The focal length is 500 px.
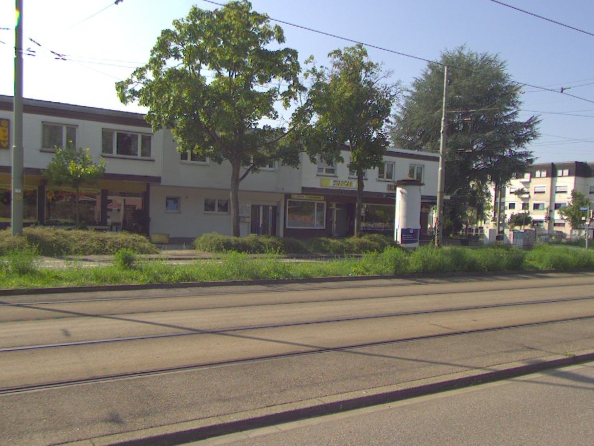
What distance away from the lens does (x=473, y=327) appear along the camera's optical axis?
830 centimetres

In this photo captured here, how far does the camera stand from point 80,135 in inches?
1014

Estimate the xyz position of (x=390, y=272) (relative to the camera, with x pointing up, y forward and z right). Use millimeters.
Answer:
(-1359, 14782, 2602)

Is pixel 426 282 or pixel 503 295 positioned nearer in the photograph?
pixel 503 295

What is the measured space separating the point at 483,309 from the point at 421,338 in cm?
327

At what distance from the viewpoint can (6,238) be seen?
57.3ft

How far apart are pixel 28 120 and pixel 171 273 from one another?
1801cm

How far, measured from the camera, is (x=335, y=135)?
94.2 feet

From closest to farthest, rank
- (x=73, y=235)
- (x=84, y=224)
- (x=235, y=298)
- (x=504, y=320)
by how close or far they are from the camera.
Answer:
(x=504, y=320) < (x=235, y=298) < (x=73, y=235) < (x=84, y=224)

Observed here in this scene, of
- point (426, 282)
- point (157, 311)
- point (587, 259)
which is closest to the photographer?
point (157, 311)

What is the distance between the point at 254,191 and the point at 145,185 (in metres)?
7.88

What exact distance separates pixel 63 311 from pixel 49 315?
0.32 meters

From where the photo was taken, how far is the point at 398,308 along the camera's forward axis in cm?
967

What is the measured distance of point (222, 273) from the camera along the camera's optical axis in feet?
38.8

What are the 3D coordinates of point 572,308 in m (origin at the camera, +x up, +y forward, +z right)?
(-1.65, 10.86, 5.43)

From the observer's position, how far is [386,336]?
7.23 meters

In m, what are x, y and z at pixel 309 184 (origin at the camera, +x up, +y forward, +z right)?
(2.53, 35.16, 0.73)

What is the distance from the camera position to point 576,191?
83096 mm

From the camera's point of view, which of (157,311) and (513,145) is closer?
(157,311)

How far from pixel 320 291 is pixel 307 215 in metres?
30.3

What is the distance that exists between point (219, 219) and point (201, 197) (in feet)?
6.24

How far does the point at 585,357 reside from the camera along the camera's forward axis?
7.14m

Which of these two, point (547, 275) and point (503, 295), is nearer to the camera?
point (503, 295)
